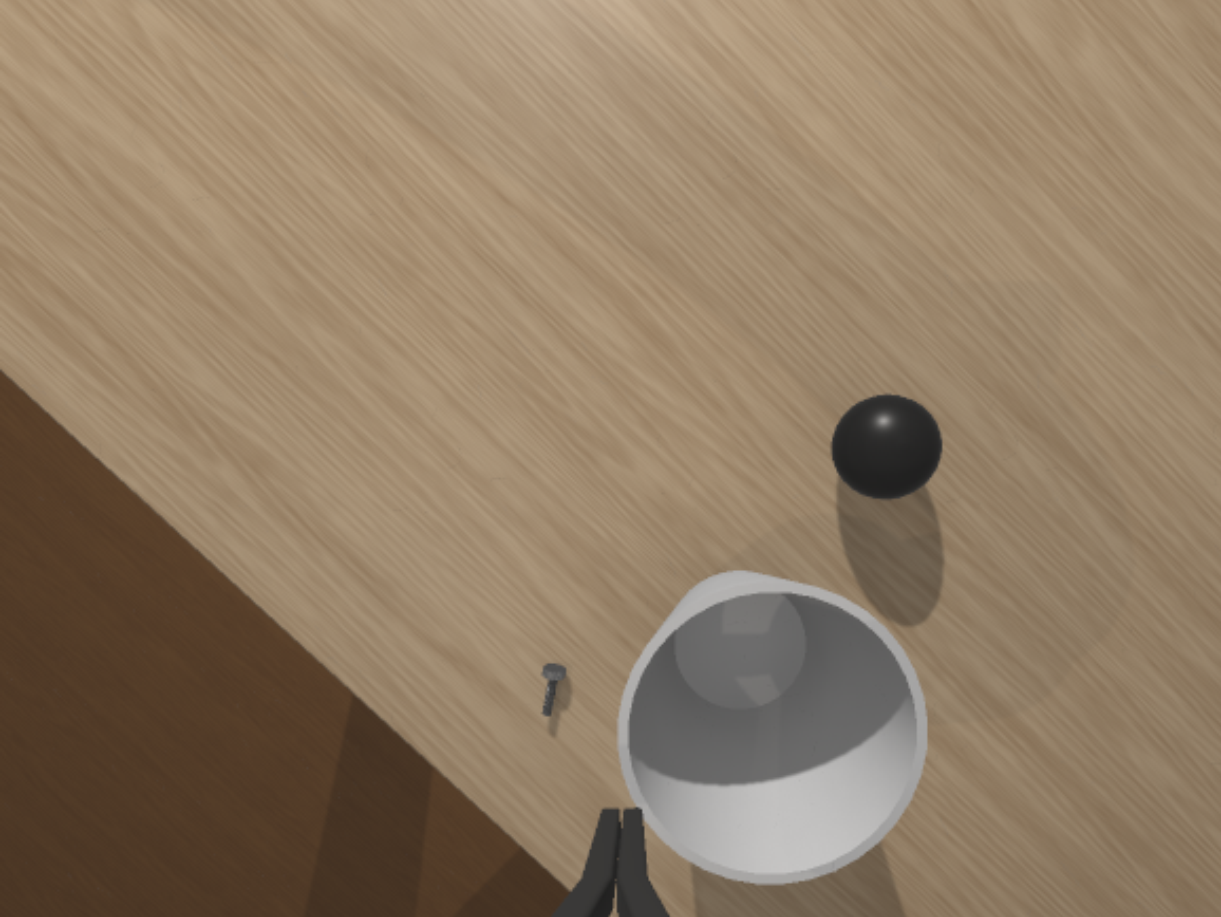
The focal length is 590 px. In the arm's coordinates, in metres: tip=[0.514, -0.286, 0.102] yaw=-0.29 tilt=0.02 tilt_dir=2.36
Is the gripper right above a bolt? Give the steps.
Bolt: at (552, 681)
Where the gripper would land: (642, 679)
Error right in the image: about -0.037 m
Error up in the image: about 0.001 m
Image right, in the arm's axes = (cos(yaw), sin(yaw)) = (cos(-0.29), sin(-0.29)) = (0.958, -0.286)
Image up, in the arm's axes = (-sin(yaw), cos(yaw)) = (0.286, 0.958)
Move = error right * image right + error up * image up = -0.037 * (0.958, -0.286) + 0.001 * (0.286, 0.958) = (-0.035, 0.012) m
Goal = tip + move = (0.514, -0.286) + (-0.035, 0.012) = (0.479, -0.274) m
Length of the move = sqrt((-0.035)^2 + 0.012^2) = 0.037 m
Lined up (within 0.02 m)? 0.037 >= 0.02, so no
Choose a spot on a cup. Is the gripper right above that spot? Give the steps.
Cup: at (772, 730)
Where the gripper would land: (642, 679)
Error right in the image: about 0.052 m
Error up in the image: about -0.012 m
Image right, in the arm's axes = (cos(yaw), sin(yaw)) = (cos(-0.29), sin(-0.29)) = (0.958, -0.286)
Image up, in the arm's axes = (-sin(yaw), cos(yaw)) = (0.286, 0.958)
Move = error right * image right + error up * image up = 0.052 * (0.958, -0.286) + (-0.012) * (0.286, 0.958) = (0.046, -0.026) m
Goal = tip + move = (0.514, -0.286) + (0.046, -0.026) = (0.560, -0.312) m
Length of the move = sqrt(0.046^2 + (-0.026)^2) = 0.053 m
Lined up (within 0.02 m)? 0.053 >= 0.02, so no
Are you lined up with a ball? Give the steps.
Ball: at (886, 446)
Where the gripper would land: (642, 679)
Error right in the image: about 0.088 m
Error up in the image: about 0.097 m
Image right, in the arm's axes = (cos(yaw), sin(yaw)) = (cos(-0.29), sin(-0.29)) = (0.958, -0.286)
Image up, in the arm's axes = (-sin(yaw), cos(yaw)) = (0.286, 0.958)
Move = error right * image right + error up * image up = 0.088 * (0.958, -0.286) + 0.097 * (0.286, 0.958) = (0.112, 0.068) m
Goal = tip + move = (0.514, -0.286) + (0.112, 0.068) = (0.626, -0.218) m
Length of the move = sqrt(0.112^2 + 0.068^2) = 0.131 m
Lined up (within 0.02 m)? 0.131 >= 0.02, so no
